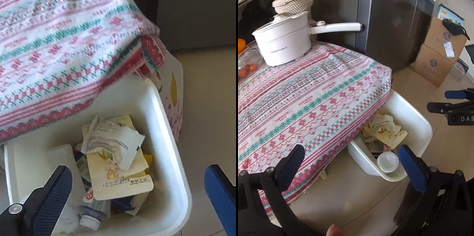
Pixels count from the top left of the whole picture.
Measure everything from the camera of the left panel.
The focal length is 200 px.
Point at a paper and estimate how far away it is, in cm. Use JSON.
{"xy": [112, 140], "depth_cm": 31.5}
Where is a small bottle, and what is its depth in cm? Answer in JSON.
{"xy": [92, 214], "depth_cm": 27.2}
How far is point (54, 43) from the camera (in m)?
0.231
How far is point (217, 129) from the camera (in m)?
0.518
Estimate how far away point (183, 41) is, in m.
0.531
